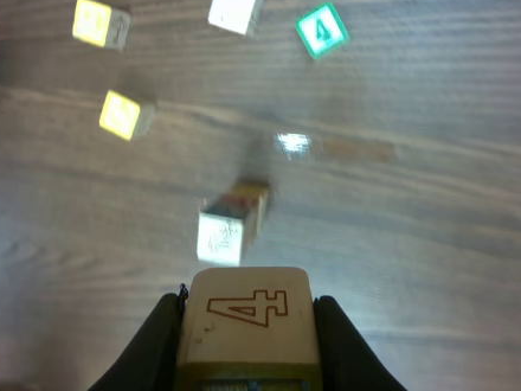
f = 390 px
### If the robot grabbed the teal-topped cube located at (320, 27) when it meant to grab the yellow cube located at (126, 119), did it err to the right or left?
Right.

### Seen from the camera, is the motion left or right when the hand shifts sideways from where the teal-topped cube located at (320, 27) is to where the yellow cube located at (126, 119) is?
Left.

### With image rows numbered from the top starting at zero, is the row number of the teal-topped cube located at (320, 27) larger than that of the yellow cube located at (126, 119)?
No.

